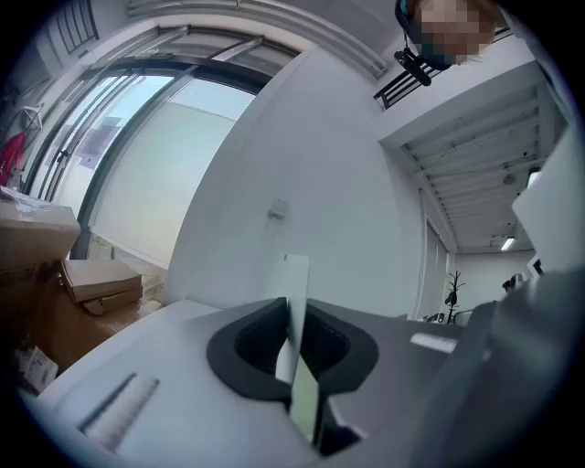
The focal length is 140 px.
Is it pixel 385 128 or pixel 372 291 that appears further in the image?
pixel 385 128

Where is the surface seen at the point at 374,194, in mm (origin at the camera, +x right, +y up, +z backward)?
(684, 305, -1007)

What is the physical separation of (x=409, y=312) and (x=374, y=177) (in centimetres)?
157.2

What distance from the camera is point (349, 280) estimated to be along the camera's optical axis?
0.783m

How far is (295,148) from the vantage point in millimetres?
747

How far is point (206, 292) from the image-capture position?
0.489m

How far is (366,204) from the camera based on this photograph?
940 mm

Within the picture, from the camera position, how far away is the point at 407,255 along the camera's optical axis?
1.169 meters

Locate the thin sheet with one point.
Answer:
[295, 301]

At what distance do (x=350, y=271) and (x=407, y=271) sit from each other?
3.030 ft

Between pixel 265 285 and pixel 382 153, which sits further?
pixel 382 153

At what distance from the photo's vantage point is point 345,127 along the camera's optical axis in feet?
3.282

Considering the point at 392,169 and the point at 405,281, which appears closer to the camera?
the point at 405,281

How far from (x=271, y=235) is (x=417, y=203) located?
2061 mm

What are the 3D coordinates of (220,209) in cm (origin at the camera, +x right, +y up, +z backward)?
(-30.0, 9.3, -55.2)

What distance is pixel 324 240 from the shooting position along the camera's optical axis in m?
0.742

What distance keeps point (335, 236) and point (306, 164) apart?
0.459 meters

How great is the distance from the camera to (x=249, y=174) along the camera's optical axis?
620 millimetres
